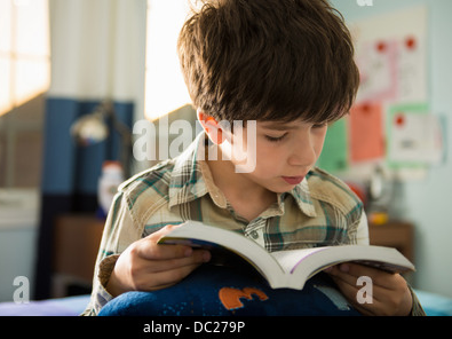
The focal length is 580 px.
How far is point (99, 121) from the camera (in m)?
2.497
